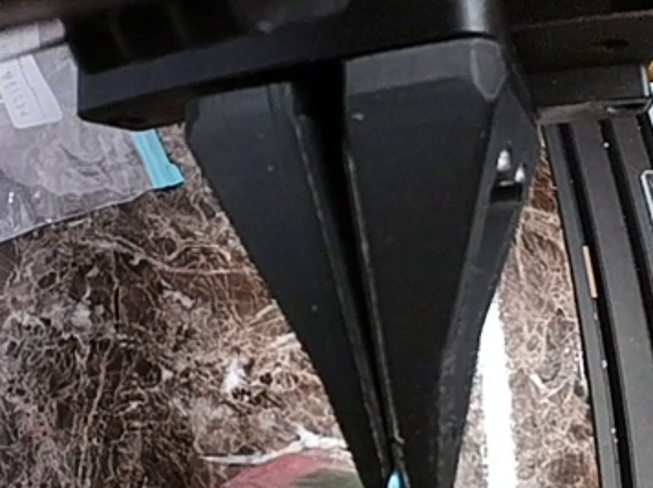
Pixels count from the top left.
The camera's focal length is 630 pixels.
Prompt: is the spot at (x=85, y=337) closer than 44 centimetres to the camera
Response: yes

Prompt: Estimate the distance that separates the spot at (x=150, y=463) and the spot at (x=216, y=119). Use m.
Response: about 0.215 metres

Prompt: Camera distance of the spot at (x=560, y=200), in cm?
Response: about 32.7 centimetres

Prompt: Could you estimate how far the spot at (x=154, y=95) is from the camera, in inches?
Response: about 3.6 inches

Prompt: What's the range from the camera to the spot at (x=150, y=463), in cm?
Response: about 25.9 centimetres

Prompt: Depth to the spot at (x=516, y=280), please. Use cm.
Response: about 30.4 centimetres

